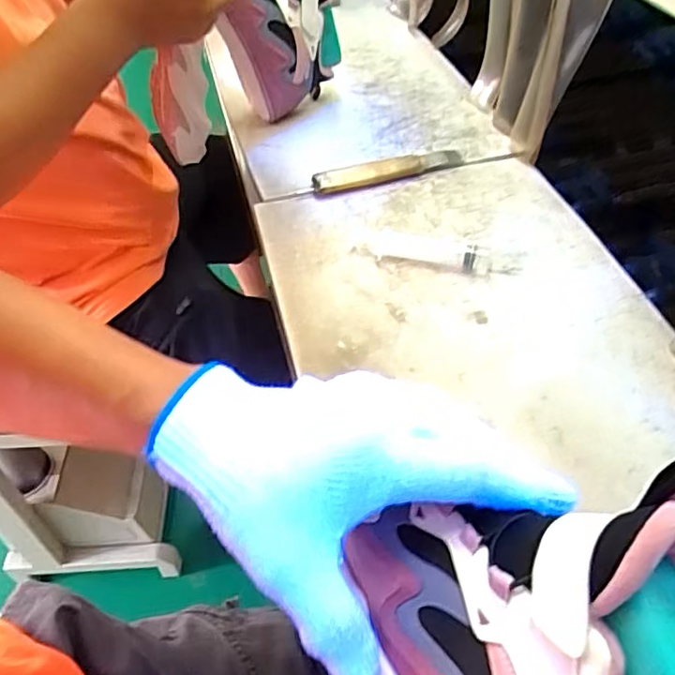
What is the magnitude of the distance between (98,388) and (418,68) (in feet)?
2.19

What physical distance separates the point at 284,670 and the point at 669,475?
1.170ft

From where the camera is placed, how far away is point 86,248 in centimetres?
69.3

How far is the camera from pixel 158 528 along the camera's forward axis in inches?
41.74

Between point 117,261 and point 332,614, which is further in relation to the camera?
point 117,261

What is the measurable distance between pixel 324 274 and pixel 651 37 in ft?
2.39

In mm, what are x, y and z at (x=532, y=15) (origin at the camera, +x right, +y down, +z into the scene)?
(196, -324, 614)

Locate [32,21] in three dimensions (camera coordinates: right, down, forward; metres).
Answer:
(-0.295, -0.305, 0.589)

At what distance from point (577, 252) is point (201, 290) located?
0.44 m

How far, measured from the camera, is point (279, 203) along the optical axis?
61.2 centimetres

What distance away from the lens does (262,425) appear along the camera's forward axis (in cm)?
28.8

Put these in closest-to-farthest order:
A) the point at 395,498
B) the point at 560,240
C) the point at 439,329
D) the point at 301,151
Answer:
the point at 395,498, the point at 439,329, the point at 560,240, the point at 301,151

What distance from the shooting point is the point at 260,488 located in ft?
0.87

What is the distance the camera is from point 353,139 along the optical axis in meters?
0.69

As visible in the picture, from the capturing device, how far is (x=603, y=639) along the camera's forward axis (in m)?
0.21

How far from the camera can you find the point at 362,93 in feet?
2.52

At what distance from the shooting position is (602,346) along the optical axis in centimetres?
47.5

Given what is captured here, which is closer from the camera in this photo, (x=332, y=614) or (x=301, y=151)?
(x=332, y=614)

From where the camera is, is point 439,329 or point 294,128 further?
point 294,128

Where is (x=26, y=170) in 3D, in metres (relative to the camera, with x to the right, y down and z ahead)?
(-0.235, -0.126, 0.460)

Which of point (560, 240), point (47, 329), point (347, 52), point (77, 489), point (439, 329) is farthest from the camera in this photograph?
point (77, 489)

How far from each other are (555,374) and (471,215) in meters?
0.21

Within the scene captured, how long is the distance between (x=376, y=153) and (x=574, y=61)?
21.5 cm
